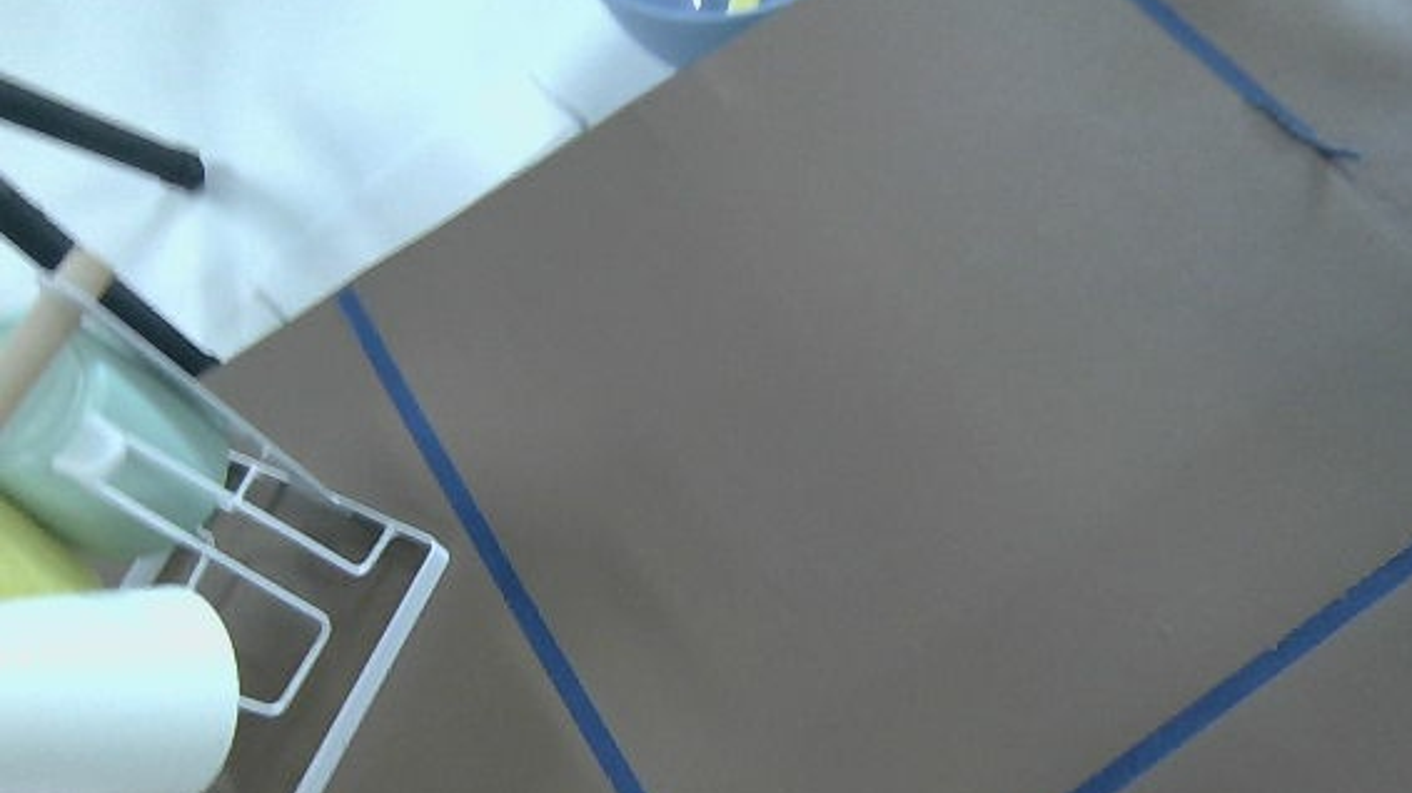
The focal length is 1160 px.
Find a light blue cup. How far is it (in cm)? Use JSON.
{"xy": [91, 400], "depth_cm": 37.2}
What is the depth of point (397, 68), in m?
0.759
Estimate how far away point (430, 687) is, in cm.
48.5
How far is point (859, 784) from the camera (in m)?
0.445
